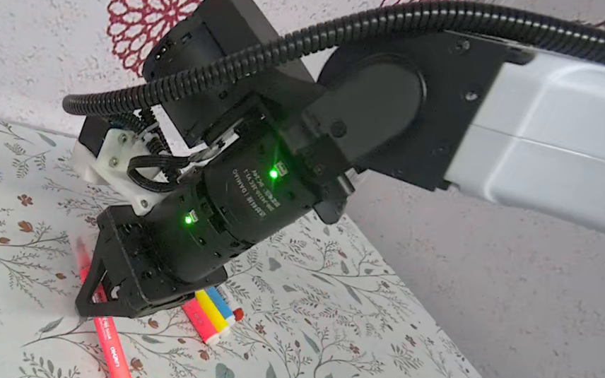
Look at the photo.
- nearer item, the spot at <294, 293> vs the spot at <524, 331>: spot at <294, 293>
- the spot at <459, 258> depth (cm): 86.7
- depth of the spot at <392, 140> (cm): 24.5
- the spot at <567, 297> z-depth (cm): 77.5
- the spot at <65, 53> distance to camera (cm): 56.5
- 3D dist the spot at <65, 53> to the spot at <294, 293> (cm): 40.4
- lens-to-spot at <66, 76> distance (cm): 58.1
